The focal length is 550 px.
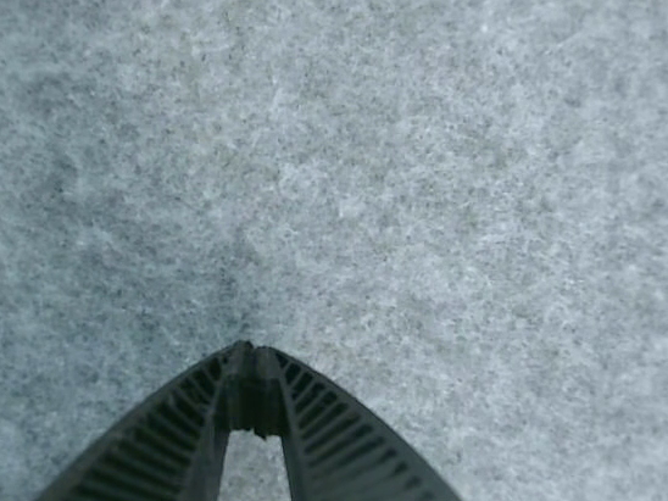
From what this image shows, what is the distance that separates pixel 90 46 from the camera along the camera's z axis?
14.2 cm

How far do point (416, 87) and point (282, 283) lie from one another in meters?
0.063

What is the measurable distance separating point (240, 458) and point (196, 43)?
0.346 feet

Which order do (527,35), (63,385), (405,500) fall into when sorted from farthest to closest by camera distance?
(527,35) → (63,385) → (405,500)

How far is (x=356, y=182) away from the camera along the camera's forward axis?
14.3 cm

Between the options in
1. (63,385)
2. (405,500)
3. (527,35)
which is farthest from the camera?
(527,35)

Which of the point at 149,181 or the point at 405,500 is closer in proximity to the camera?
the point at 405,500

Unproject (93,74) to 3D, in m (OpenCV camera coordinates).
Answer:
(-0.062, -0.045, 0.140)

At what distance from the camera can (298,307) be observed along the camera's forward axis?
0.136m

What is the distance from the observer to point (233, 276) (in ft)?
0.446

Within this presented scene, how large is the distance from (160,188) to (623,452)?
13.2 cm

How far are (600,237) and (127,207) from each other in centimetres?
12.1

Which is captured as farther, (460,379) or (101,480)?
(460,379)

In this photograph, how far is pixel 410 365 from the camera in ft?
0.449

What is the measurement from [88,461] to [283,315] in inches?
2.36

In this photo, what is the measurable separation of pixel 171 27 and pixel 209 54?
0.012 m

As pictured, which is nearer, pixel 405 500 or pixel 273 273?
pixel 405 500

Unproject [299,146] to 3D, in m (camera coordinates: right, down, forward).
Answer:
(-0.009, -0.027, 0.143)

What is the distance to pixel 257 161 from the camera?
5.56 inches

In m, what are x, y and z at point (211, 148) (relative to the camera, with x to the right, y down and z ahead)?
(-0.031, -0.026, 0.140)

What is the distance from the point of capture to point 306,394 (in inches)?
4.10

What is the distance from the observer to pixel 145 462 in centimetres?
8.7

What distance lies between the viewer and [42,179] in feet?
0.442
